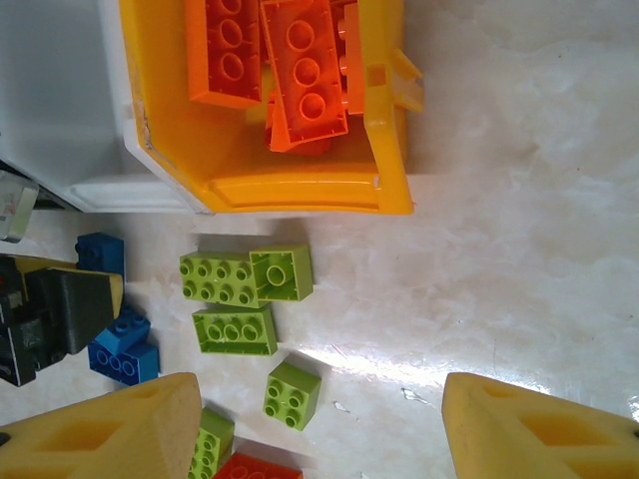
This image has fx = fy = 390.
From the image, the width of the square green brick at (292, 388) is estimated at 0.036 metres.
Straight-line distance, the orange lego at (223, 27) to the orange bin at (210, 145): 0.058 metres.
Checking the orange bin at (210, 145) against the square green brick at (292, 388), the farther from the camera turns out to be the square green brick.
